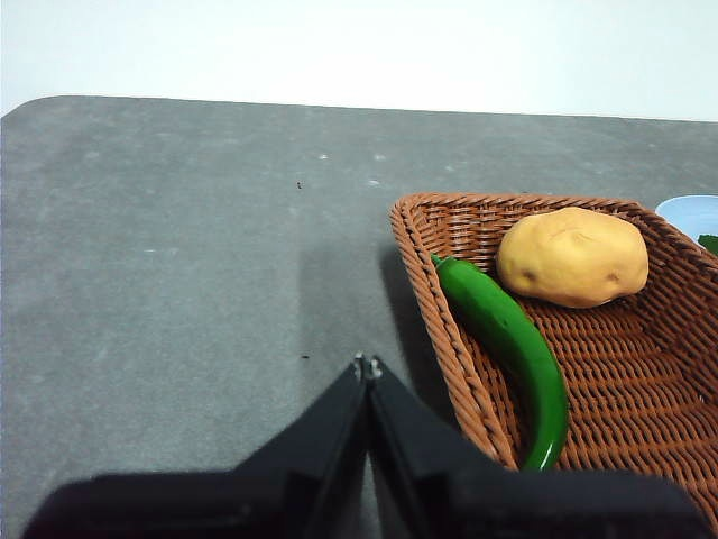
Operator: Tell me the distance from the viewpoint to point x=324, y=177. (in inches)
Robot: Looks like 20.7 inches.
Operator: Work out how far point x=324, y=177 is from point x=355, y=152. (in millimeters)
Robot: roughly 88 millimeters
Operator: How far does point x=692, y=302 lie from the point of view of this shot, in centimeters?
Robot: Approximately 31.3 centimeters.
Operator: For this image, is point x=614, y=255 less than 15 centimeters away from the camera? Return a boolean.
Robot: false
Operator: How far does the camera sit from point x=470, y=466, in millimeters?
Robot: The depth is 78 millimeters.
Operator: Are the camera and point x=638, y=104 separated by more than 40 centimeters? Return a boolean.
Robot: true
